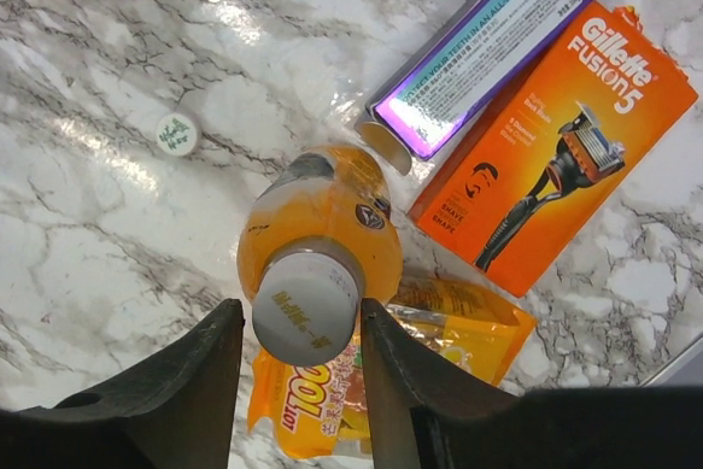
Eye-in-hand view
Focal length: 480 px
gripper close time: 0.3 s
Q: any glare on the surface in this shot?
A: yes, some bright reflections on the left side
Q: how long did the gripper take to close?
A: 0.3 s
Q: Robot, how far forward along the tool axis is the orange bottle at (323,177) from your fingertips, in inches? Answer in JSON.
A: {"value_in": 2.4}
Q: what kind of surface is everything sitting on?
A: It's a white marble-patterned surface with grey and brown veins.
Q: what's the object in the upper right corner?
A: It's an orange Gillette Fusion5 razor box.
